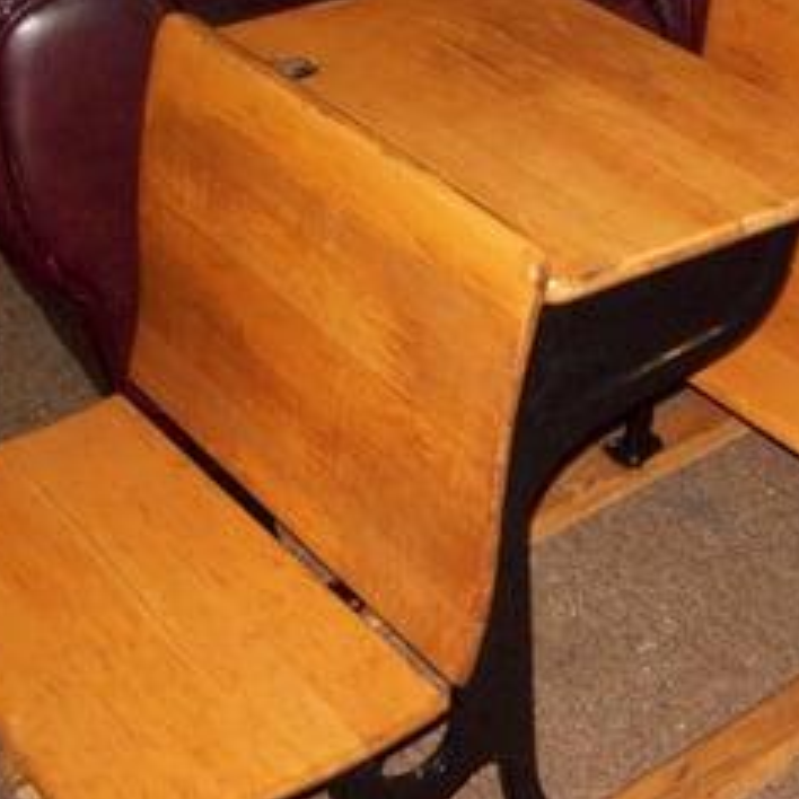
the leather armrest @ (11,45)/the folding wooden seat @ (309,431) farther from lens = leather armrest
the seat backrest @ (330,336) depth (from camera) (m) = 1.82
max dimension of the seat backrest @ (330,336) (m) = 0.52
